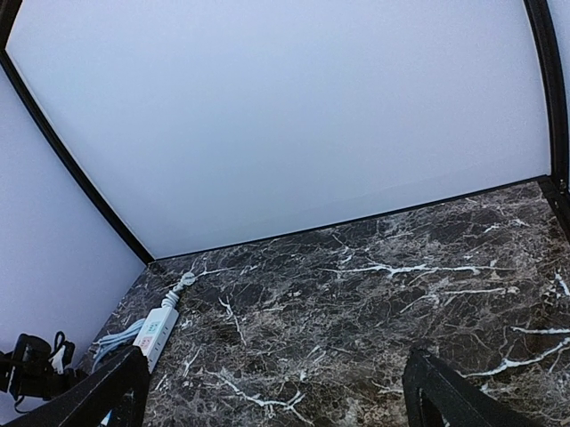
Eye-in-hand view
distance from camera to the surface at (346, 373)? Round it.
Looks like 35 centimetres.
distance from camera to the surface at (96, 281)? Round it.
Looks like 86 centimetres.
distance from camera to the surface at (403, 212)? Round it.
Looks like 55 centimetres.
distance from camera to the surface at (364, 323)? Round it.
Looks like 40 centimetres.
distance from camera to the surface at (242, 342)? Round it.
Looks like 49 centimetres.
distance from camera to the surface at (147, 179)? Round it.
Looks like 78 centimetres.
